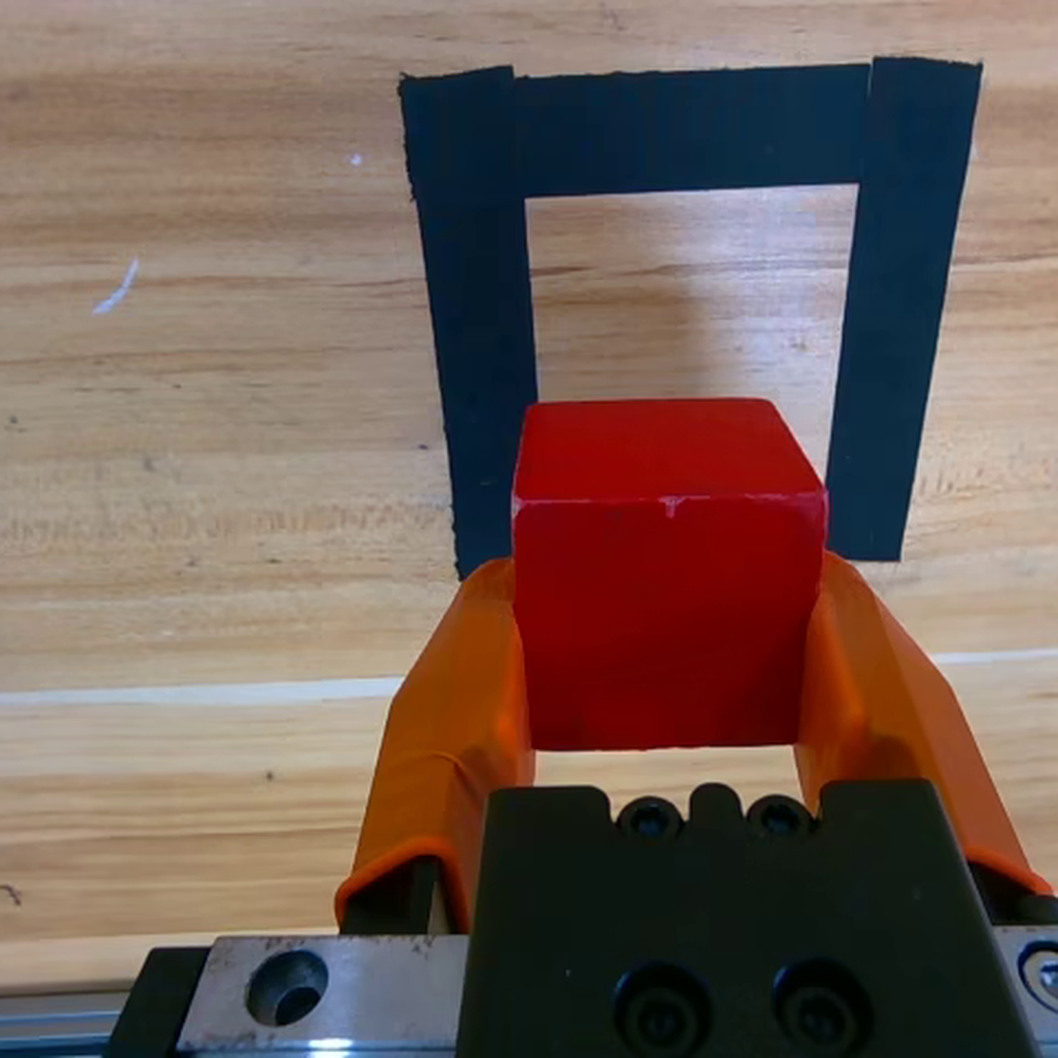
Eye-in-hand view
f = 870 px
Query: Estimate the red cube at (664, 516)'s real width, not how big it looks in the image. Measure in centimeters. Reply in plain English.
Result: Somewhere near 3.8 centimeters.
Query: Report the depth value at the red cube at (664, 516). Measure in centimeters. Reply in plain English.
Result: About 10.6 centimeters from the camera.
